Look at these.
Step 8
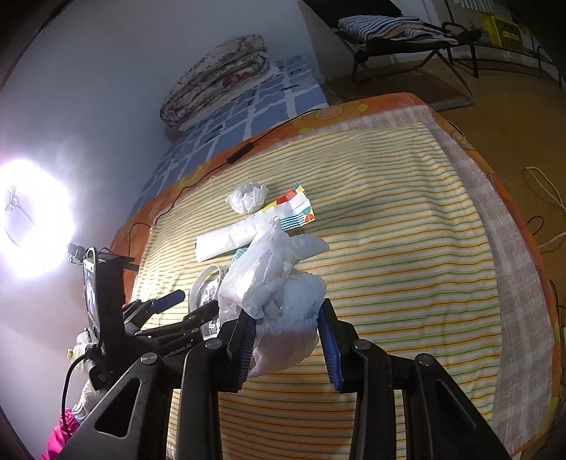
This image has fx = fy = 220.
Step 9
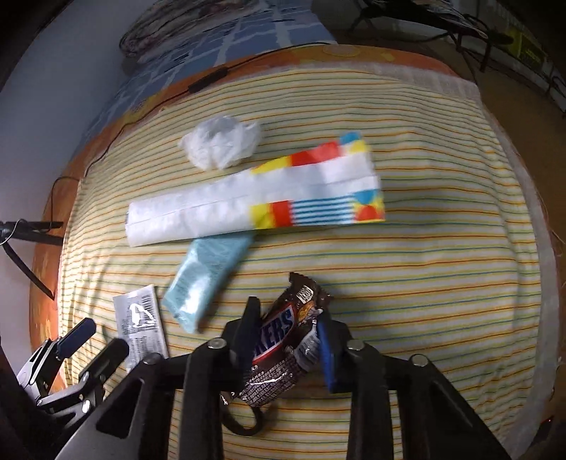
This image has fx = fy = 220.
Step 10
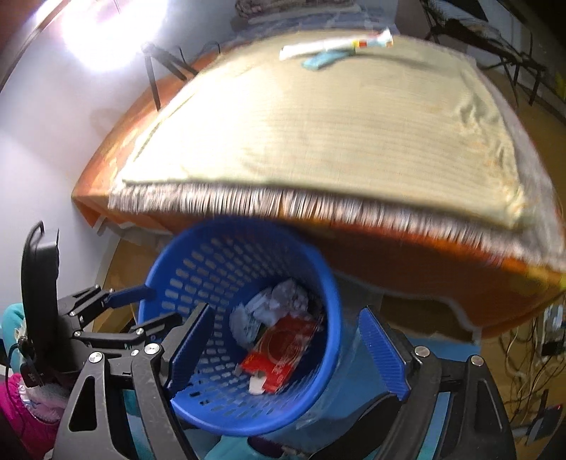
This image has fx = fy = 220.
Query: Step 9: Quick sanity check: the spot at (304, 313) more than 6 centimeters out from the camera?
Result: yes
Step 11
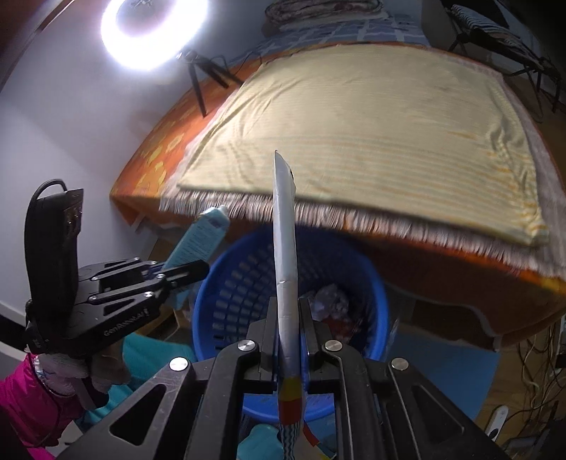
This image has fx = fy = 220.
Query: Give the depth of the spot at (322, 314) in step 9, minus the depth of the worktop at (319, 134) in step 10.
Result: -8.4 centimeters
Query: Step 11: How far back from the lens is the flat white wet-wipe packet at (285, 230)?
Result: 10.7 centimeters
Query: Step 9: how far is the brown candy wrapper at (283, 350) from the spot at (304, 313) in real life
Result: 2.2 centimeters
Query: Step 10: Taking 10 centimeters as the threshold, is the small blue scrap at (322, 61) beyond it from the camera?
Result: yes
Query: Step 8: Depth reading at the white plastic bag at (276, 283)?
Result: 10.9 centimeters
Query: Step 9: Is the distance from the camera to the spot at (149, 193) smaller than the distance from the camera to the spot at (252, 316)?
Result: no
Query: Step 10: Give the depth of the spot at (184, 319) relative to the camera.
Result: 30.6 centimeters
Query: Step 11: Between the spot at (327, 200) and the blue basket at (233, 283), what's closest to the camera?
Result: the spot at (327, 200)
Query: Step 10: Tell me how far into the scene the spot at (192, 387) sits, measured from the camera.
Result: 22.5 centimeters
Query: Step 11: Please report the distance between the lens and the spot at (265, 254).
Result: 33.8 centimeters
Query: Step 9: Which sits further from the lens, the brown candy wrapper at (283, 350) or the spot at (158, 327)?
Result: the spot at (158, 327)
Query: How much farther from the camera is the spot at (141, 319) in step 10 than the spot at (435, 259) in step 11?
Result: 6.1 centimeters
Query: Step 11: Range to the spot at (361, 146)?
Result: 22.1 centimeters
